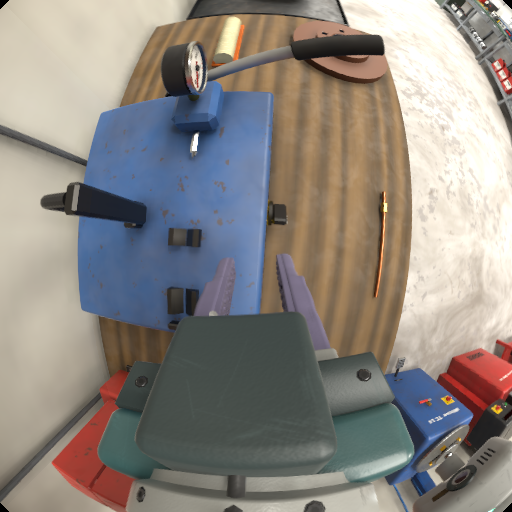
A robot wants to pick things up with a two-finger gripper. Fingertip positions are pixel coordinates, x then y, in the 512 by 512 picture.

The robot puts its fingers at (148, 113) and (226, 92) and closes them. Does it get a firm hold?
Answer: No

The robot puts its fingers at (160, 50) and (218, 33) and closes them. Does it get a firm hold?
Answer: No

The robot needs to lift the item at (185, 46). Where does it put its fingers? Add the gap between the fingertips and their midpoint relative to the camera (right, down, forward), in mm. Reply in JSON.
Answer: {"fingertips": [[157, 74], [216, 64]], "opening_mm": 66, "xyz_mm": [-72, -195, 153]}

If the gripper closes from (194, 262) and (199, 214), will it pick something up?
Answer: Yes

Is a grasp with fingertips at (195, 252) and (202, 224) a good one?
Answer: Yes

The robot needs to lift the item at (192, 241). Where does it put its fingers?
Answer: [[195, 210], [199, 265]]

